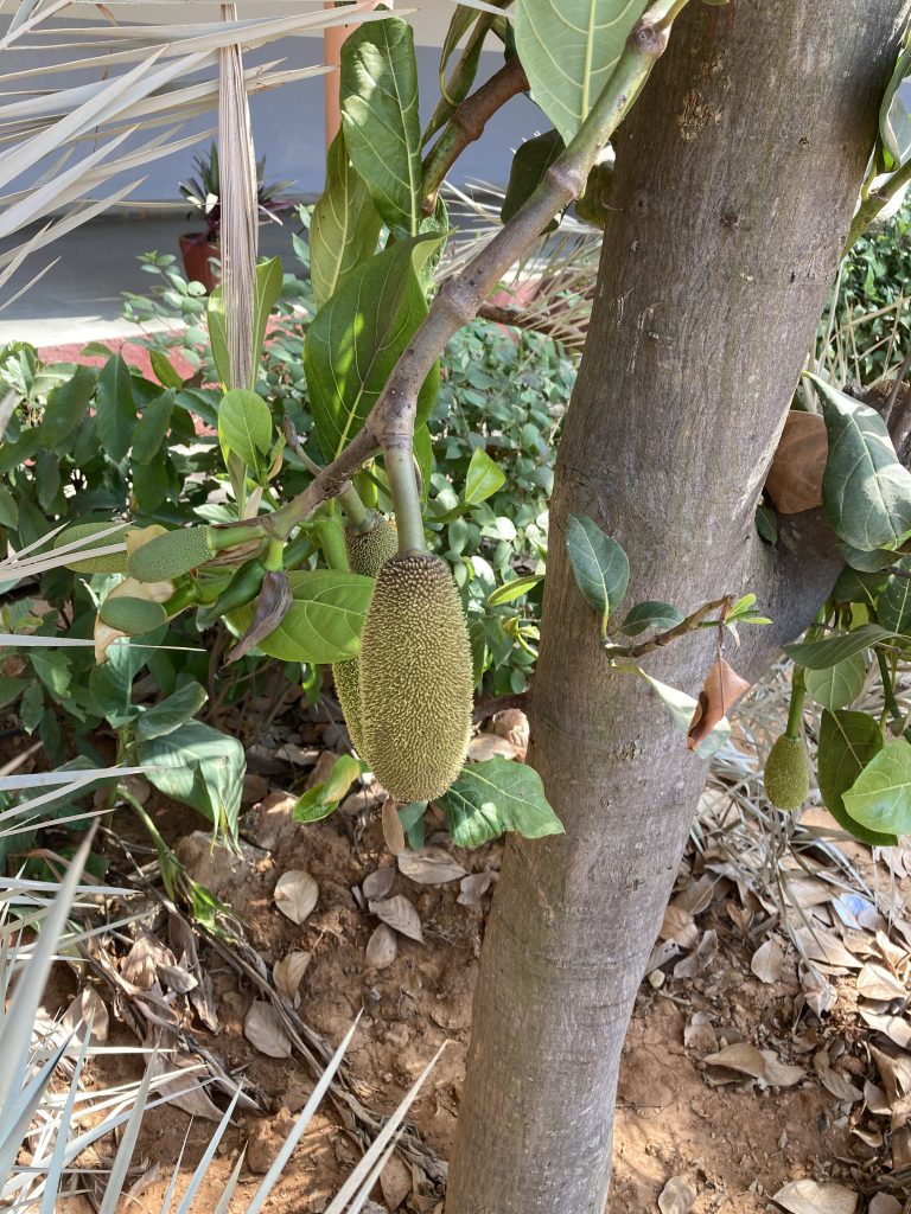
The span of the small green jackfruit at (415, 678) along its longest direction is 5 inches.
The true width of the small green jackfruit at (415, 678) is 2 inches.
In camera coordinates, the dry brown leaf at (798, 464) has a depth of 39 inches.
